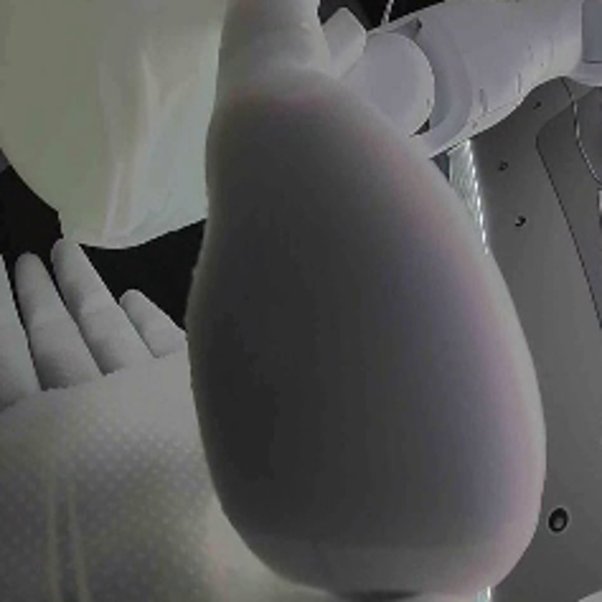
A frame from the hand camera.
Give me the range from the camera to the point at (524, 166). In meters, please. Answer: I'd say 1.98 metres.
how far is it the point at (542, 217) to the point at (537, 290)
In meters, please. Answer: About 0.40 metres, straight-line.
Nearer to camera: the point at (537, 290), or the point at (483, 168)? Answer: The point at (537, 290), I think.
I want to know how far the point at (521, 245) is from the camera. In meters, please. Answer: It's about 1.76 metres away.
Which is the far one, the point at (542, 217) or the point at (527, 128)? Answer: That would be the point at (527, 128).
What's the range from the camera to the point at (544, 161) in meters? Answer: Maybe 1.83 metres.
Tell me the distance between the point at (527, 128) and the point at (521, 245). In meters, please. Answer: Roughly 0.88 metres in a straight line.
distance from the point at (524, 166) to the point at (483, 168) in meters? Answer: It comes to 0.38 metres.
